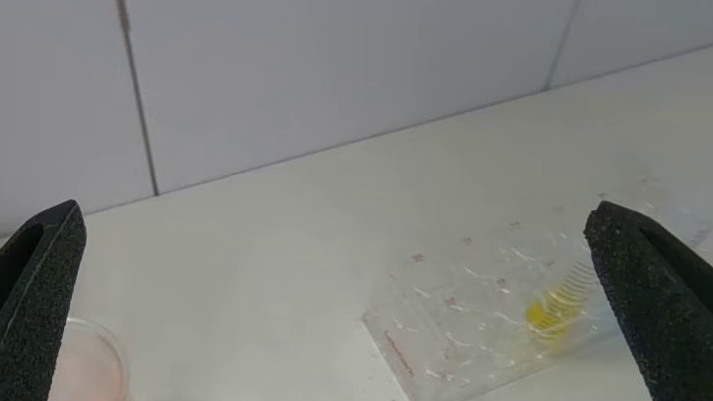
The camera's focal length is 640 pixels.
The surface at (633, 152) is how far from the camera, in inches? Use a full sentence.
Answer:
In this image, the depth of the surface at (633, 152) is roughly 24.3 inches.
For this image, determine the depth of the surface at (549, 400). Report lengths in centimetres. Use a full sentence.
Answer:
The range from the camera to the surface at (549, 400) is 42.7 centimetres.
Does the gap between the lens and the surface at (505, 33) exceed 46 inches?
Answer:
no
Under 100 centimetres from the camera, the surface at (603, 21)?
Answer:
yes
